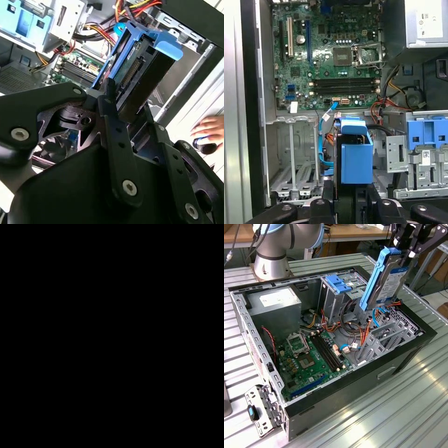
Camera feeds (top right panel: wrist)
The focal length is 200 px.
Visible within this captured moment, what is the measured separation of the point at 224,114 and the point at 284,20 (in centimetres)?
26.2

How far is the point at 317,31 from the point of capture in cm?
45.3

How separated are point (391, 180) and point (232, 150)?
372mm

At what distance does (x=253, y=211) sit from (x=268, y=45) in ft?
1.057

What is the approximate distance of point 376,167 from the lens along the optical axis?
0.474 metres

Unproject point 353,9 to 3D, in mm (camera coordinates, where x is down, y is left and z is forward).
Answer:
(-238, -41, 454)

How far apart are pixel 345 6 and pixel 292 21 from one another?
12.6 centimetres

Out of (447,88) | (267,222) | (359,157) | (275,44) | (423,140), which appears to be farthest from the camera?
(275,44)

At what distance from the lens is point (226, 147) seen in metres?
0.471

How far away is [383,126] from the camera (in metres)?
0.390

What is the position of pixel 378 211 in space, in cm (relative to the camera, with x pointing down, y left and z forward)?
(5.2, -2.2, 10.1)

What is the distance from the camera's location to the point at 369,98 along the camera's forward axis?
459 mm

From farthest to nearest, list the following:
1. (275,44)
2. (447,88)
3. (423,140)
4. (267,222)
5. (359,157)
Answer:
(275,44) → (447,88) → (423,140) → (359,157) → (267,222)

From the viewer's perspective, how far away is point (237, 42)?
46.7 centimetres

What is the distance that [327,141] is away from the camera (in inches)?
18.23

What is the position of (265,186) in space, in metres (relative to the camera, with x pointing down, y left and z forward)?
(0.117, 0.111, 0.306)

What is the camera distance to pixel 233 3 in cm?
46.8

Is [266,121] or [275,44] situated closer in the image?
[266,121]

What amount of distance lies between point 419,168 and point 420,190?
0.034 meters

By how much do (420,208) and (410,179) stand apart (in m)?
0.238

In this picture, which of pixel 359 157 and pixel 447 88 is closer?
pixel 359 157

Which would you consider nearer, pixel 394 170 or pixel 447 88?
pixel 394 170

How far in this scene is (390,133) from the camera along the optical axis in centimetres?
36.8
